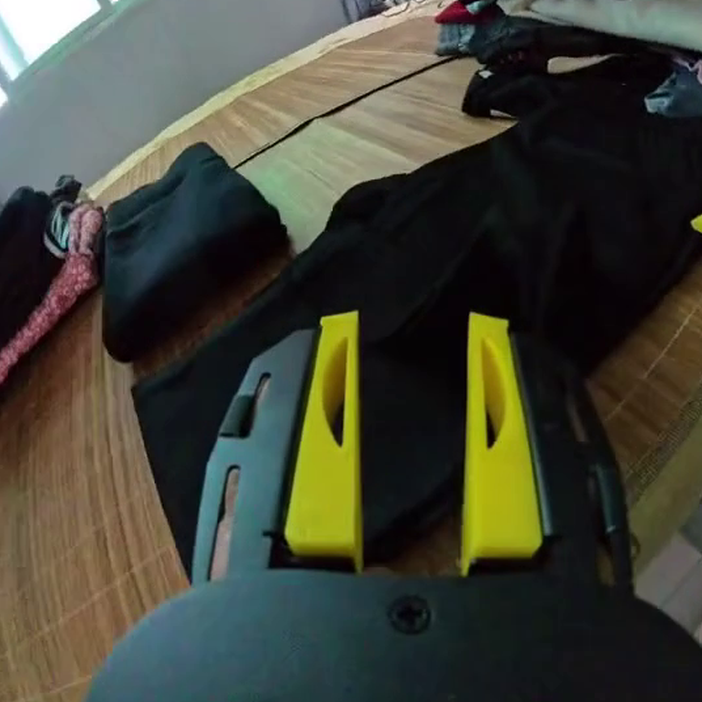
<question>From where this photo was taken, how far away is the spot at pixel (698, 252)? In centimetres, please.</question>
<answer>29.2 centimetres</answer>
<question>From where this photo was taken, how far away is the spot at pixel (460, 75)? In centimetres, please.</question>
<answer>76.7 centimetres</answer>
<question>From where this photo was taken, how far away is the spot at pixel (182, 135)? In centimetres, please.</question>
<answer>136.3 centimetres</answer>
<question>From where this photo was taken, how far away is the spot at pixel (668, 532)? In centimetres, please.</question>
<answer>23.1 centimetres</answer>
<question>From where this photo was taken, how far away is the spot at pixel (232, 218)? In centimetres, please.</question>
<answer>53.0 centimetres</answer>
<question>From where this photo was taken, how far away is the spot at pixel (100, 502)? In centimetres, please.</question>
<answer>44.0 centimetres</answer>
<question>At what distance from the camera does the spot at pixel (181, 29) appear? In centimetres, please.</question>
<answer>195.2 centimetres</answer>
